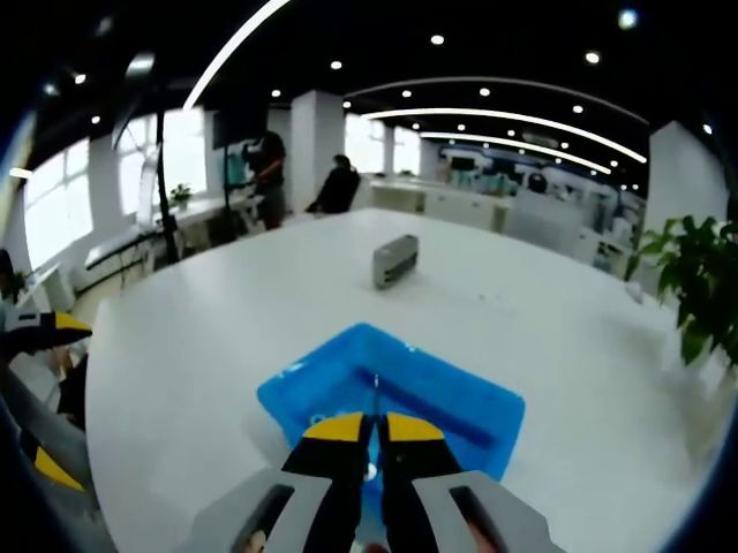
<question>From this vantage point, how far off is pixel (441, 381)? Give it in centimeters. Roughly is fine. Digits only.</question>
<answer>19</answer>
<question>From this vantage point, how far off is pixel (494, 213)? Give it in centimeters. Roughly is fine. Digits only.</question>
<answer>216</answer>
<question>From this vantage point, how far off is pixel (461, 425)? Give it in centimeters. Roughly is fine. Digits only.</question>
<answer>18</answer>
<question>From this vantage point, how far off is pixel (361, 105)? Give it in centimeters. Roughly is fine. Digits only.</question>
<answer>379</answer>
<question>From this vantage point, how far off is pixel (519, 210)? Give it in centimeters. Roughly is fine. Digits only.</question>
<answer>118</answer>
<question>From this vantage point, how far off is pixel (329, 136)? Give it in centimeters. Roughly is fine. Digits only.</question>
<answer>327</answer>
